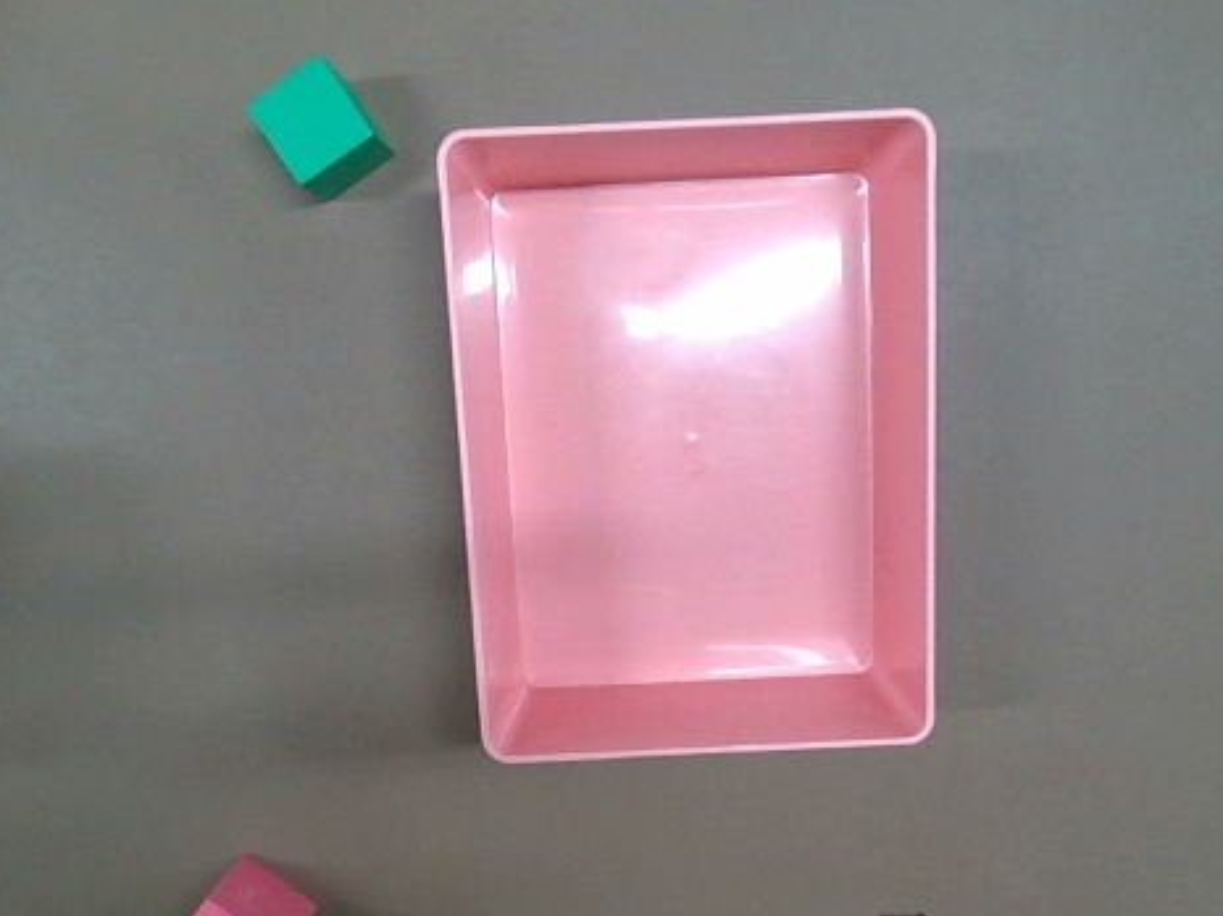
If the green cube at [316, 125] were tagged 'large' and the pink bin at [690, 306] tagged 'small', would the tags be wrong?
yes

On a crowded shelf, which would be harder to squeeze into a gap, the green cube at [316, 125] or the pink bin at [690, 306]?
the pink bin

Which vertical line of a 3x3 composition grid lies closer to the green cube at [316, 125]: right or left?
left

